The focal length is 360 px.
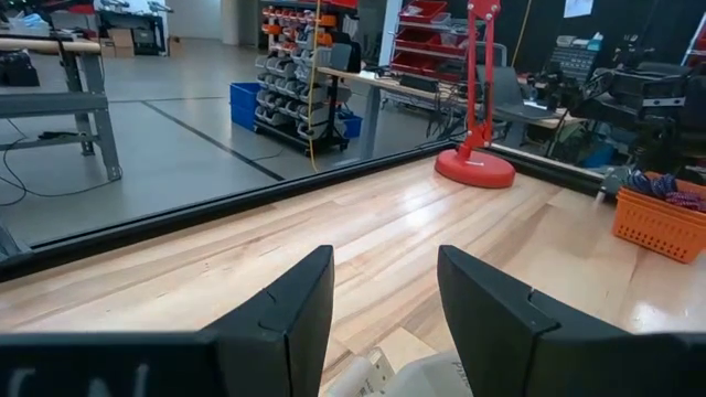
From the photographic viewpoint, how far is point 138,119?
3.65 m

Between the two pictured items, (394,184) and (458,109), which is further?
(458,109)

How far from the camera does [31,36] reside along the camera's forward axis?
187.9 cm

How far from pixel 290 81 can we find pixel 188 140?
3.574 ft

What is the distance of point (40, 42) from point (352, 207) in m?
2.29

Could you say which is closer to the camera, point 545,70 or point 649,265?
point 649,265

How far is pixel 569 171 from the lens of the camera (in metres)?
0.72

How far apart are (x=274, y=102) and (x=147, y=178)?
1451 millimetres

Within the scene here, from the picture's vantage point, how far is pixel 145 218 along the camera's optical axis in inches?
15.08

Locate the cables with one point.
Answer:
[642,183]

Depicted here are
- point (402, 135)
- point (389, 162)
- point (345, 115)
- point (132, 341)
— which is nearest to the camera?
point (132, 341)

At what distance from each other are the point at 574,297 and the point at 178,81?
590.0cm

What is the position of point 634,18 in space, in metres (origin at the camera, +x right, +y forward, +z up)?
(2.925, 3.708, 1.927)

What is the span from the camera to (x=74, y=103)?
2092 mm

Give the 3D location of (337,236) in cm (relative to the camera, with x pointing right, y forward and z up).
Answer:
(-2.3, 42.7, -4.1)

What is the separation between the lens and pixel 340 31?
114.29 inches

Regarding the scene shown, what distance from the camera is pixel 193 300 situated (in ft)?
1.01

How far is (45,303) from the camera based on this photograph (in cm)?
28.5
